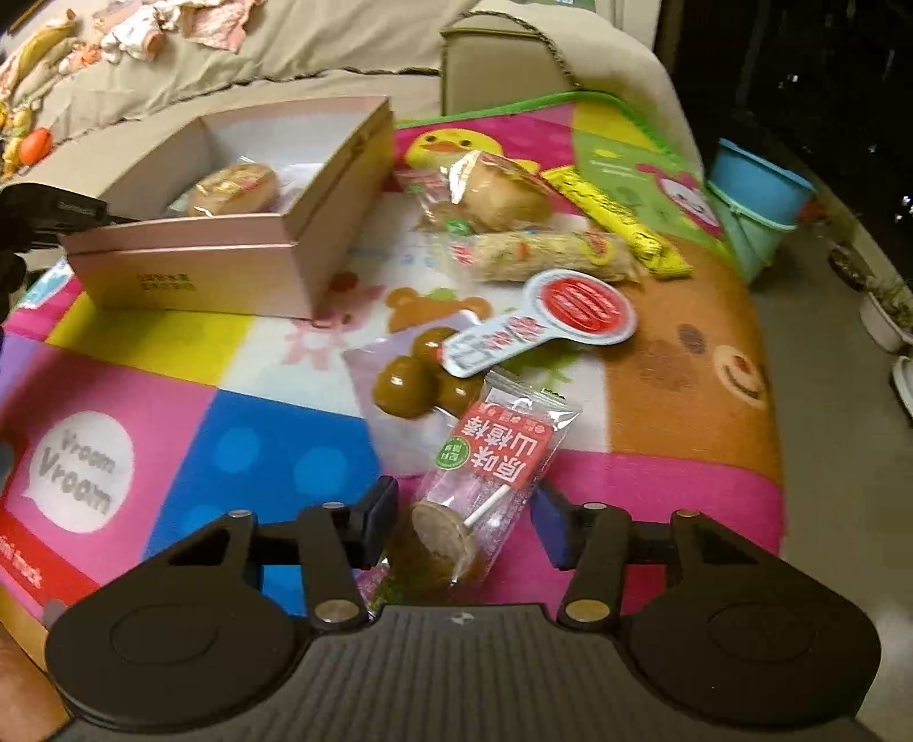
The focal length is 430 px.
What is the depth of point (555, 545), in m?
0.10
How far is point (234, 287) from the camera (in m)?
0.20
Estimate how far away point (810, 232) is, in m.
1.45
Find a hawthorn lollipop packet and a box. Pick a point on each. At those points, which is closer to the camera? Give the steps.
Hawthorn lollipop packet: at (445, 542), depth ≈ 14.2 cm
Box: at (239, 263), depth ≈ 18.5 cm
Compare the depths: 14.2 < 18.5
Closer to the camera: hawthorn lollipop packet
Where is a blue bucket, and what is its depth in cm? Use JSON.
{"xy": [752, 181], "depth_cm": 78.0}
